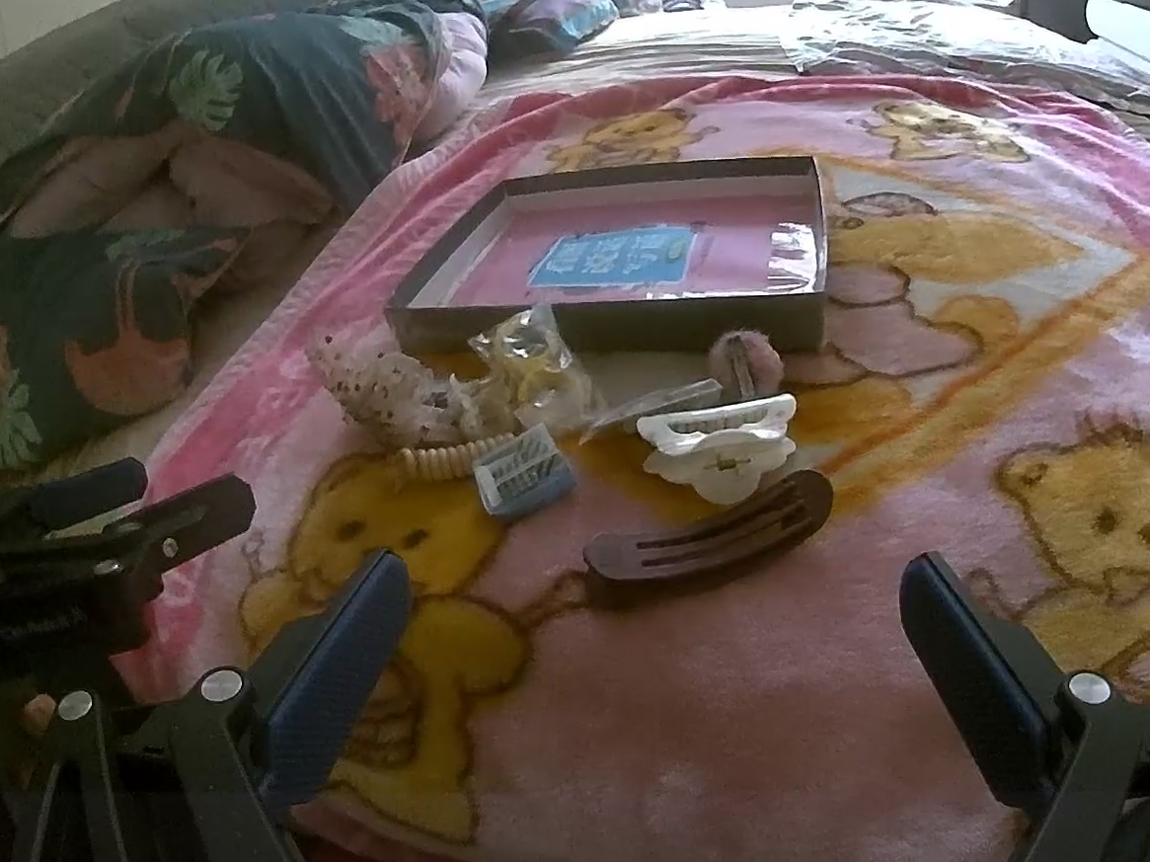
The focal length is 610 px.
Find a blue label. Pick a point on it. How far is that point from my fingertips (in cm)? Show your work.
Where the fingertips would meet: pixel (659, 557), depth ≈ 12.9 cm
Blue label: pixel (641, 256), depth ≈ 45.7 cm
Ahead = object depth - fingertip depth = 45.7 - 12.9 = 32.8 cm
Right of the fingertips ≈ -1.1 cm
Down from the fingertips ≈ -13.9 cm
Distance = √(ahead² + right² + down²) = √(32.8² + (-1.1)² + (-13.9)²) = 35.6 cm
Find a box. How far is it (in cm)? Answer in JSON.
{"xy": [690, 251], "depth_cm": 45.0}
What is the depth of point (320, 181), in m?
0.58
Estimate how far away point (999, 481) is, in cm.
25.4
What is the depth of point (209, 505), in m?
0.14
